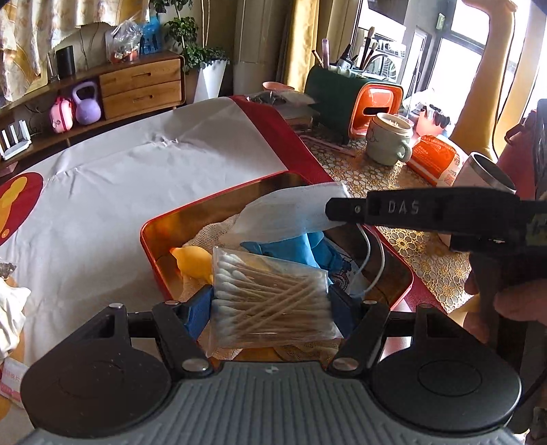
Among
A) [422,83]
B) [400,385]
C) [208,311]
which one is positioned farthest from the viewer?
[422,83]

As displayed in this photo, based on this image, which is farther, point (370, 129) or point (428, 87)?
point (428, 87)

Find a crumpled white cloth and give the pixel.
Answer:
[10, 315]

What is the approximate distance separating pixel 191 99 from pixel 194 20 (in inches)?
21.24

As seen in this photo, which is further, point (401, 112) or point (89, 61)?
point (401, 112)

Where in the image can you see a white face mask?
(287, 216)

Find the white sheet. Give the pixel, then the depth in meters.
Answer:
(130, 178), 0.328 meters

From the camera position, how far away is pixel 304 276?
13.0 centimetres

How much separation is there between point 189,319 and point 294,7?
5.125 feet

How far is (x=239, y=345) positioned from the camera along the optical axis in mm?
116

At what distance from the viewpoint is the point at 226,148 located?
0.388 meters

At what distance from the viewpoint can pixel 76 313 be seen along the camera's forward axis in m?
0.183

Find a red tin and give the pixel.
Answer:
(150, 236)

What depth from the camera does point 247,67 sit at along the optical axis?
1389 millimetres

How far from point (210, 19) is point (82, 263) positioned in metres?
1.638

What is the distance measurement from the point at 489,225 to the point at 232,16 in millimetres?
1800

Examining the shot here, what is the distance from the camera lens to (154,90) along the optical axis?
119.6 centimetres

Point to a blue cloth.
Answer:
(291, 246)

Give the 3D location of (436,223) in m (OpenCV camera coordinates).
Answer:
(0.067, -0.002, 0.089)

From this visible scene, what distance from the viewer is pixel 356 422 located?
0.125 feet

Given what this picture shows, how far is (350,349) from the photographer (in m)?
0.063

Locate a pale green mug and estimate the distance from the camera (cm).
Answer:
(388, 139), 39.0 cm

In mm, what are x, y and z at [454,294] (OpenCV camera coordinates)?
(228, 83, 250)
